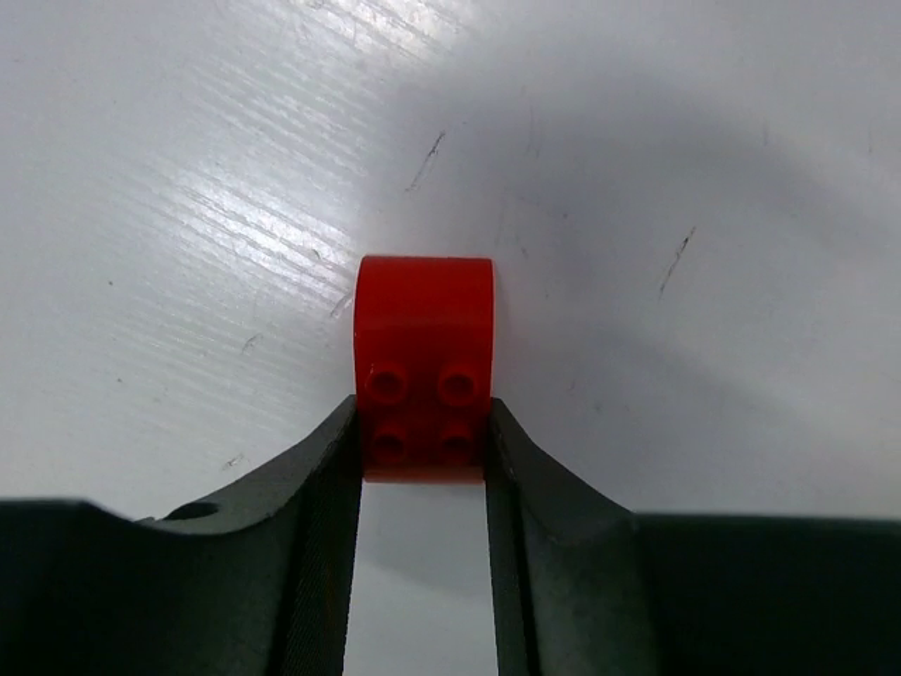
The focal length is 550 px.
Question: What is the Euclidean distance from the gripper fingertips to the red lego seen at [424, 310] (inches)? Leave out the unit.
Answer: 1.5

